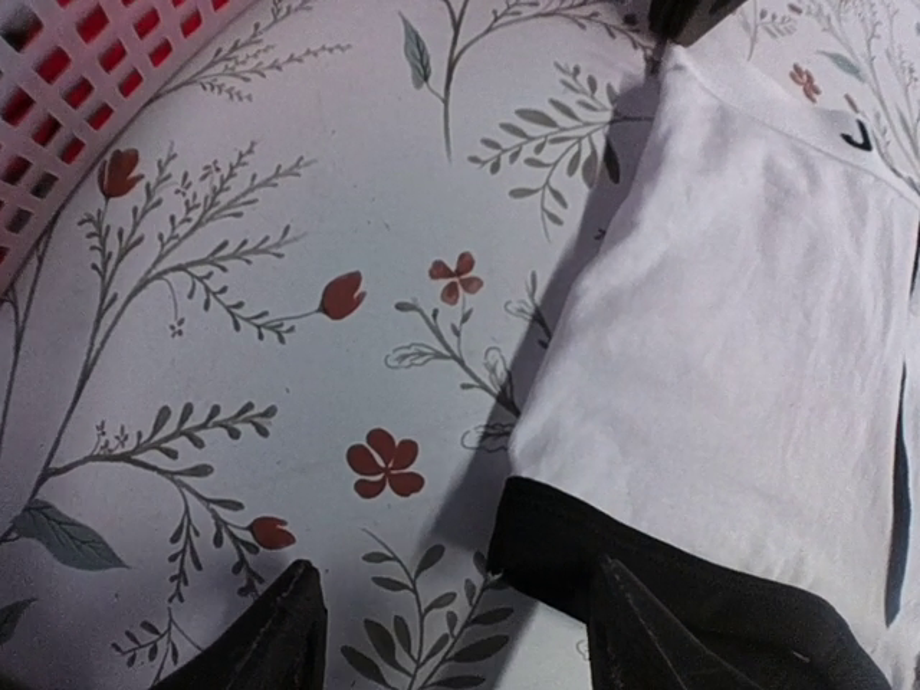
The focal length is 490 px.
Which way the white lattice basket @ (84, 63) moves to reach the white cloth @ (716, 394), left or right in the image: right.
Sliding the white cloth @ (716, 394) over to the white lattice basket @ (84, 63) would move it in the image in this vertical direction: up.
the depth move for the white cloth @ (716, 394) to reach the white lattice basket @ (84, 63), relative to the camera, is closer
